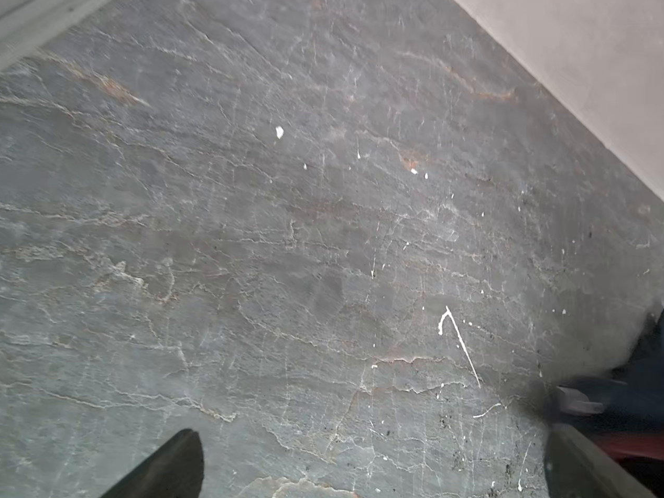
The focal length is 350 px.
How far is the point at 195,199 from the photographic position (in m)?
0.265

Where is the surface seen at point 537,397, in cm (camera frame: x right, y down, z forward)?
(19.3, 13.0, 30.5)

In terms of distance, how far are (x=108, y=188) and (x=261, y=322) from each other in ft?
0.418

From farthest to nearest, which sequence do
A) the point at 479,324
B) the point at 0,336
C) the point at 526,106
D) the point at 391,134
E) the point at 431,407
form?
1. the point at 526,106
2. the point at 391,134
3. the point at 479,324
4. the point at 431,407
5. the point at 0,336

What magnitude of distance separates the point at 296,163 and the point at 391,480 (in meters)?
0.239

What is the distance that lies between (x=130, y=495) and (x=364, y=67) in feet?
1.219

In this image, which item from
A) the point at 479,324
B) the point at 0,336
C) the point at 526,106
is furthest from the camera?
the point at 526,106

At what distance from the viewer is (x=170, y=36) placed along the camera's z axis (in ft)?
0.990

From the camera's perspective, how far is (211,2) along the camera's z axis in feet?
1.070

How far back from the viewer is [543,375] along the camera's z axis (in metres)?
0.315

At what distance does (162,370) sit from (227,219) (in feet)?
0.333

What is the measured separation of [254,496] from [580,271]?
0.391m

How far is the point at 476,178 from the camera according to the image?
1.208ft

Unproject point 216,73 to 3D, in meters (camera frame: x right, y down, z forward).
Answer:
(-0.092, -0.134, 0.305)

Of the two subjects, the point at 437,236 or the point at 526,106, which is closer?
the point at 437,236

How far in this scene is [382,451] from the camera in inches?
9.77

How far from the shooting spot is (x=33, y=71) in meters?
0.260

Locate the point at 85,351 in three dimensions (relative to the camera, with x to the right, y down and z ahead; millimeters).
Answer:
(-138, 55, 217)

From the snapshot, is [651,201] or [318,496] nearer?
[318,496]

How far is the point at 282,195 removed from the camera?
287mm

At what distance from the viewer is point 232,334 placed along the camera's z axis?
0.243 m

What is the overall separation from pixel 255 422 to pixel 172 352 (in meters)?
0.066

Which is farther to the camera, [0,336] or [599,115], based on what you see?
[599,115]
